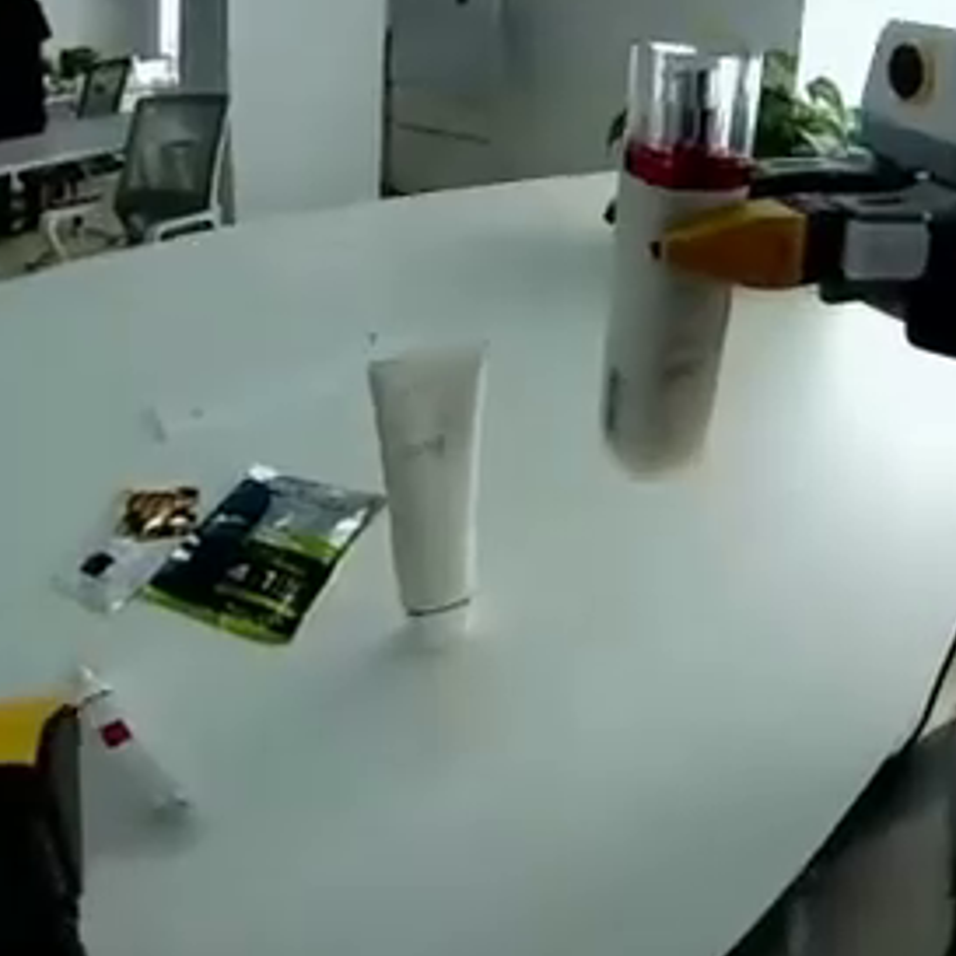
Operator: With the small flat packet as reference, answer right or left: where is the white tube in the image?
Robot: Right
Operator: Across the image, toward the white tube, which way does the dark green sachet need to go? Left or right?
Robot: Right
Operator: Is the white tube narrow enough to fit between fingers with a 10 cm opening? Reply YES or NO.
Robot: YES
